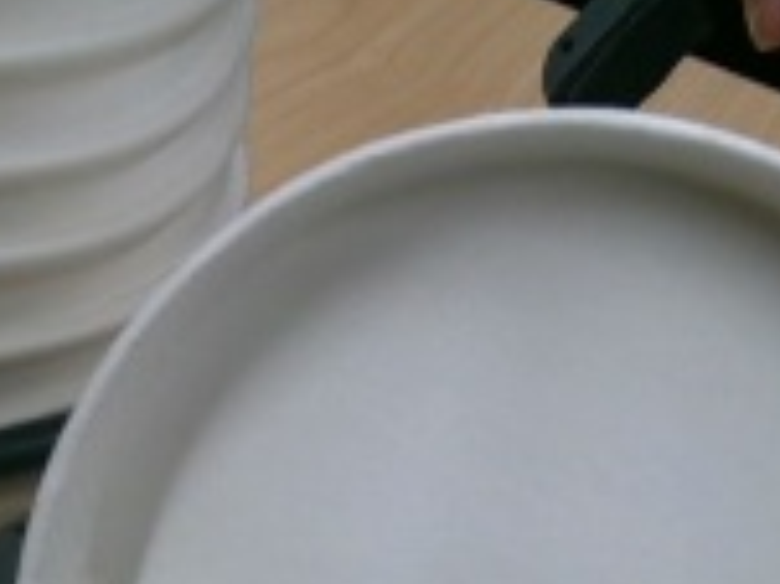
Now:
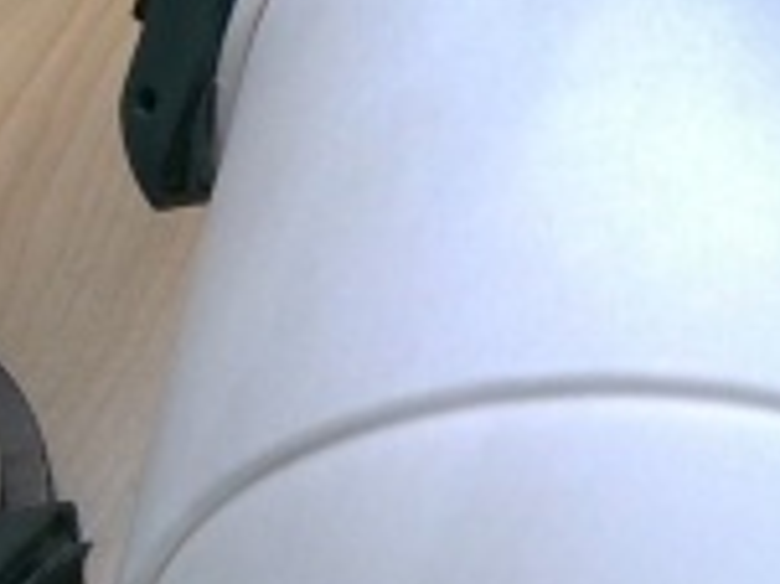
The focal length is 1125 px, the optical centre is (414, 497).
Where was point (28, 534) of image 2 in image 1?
on the gripper
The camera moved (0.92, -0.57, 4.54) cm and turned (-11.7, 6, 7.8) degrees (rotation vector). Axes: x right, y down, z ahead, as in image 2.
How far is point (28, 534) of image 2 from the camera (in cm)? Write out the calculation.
Match in image 1: it moves with the camera, so can't triangulate
Depth ≈ 8.6 cm
